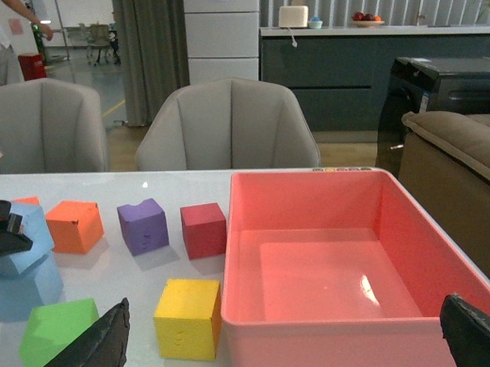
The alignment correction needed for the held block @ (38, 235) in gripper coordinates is 242 millimeters left and 159 millimeters down.
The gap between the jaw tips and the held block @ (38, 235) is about 411 millimeters.
